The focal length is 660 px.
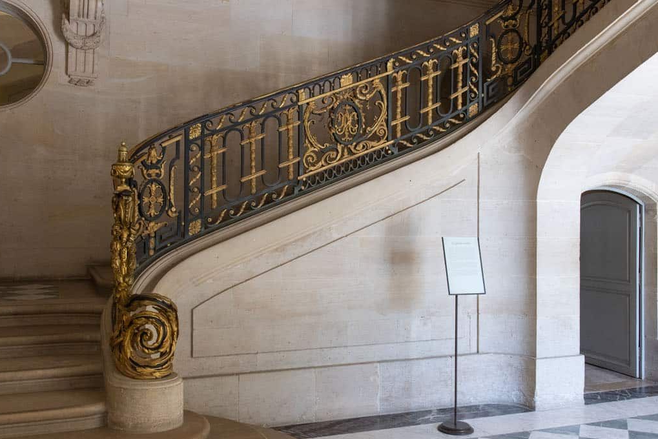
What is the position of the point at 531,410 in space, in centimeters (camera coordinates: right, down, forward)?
(164, 155, 541)

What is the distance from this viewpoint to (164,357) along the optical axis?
11.8 feet

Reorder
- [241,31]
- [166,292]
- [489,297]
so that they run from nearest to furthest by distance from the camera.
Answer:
[166,292]
[489,297]
[241,31]

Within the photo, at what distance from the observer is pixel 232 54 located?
688 cm

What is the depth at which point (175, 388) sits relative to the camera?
362 cm

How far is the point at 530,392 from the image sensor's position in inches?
215

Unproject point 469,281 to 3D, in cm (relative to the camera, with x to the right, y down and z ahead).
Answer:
(101, 45, 478)

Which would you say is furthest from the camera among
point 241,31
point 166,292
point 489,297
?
point 241,31

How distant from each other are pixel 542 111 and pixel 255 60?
3.12 m

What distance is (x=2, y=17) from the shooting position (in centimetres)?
618

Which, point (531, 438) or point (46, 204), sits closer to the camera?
point (531, 438)

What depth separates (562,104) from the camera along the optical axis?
5.13 m

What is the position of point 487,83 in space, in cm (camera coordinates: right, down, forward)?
(133, -114, 553)

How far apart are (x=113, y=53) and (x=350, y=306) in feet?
11.5

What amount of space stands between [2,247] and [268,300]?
9.61ft

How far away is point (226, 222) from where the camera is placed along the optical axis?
15.5 feet

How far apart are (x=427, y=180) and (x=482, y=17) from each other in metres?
1.49

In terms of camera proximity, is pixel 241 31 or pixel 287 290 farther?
pixel 241 31

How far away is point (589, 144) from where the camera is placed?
5.36 metres

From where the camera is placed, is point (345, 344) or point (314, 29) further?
point (314, 29)

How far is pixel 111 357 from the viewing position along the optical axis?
3.74 metres

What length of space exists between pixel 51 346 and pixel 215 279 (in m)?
1.13

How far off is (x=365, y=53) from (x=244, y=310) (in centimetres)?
395
